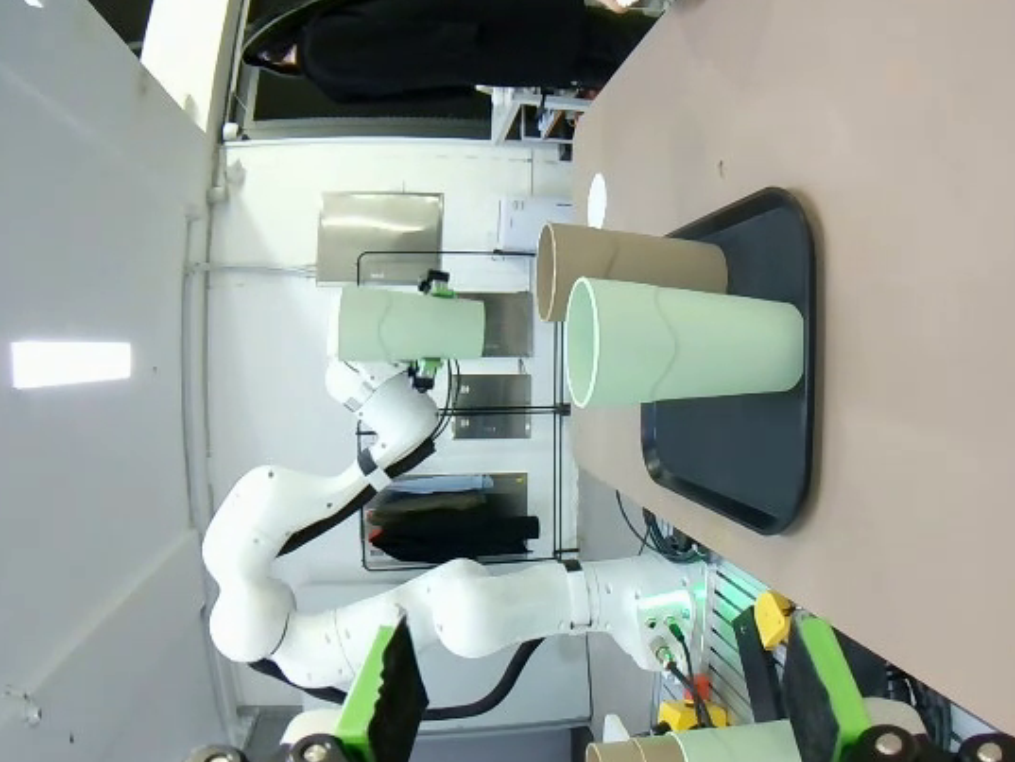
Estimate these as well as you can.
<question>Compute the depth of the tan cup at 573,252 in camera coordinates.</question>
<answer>About 21.2 inches</answer>
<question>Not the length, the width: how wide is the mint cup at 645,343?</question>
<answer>About 2.8 inches</answer>
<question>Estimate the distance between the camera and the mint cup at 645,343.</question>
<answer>About 16.7 inches</answer>
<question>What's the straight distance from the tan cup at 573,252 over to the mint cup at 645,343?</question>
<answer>About 6.1 inches</answer>
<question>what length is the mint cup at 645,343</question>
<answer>About 6.7 inches</answer>
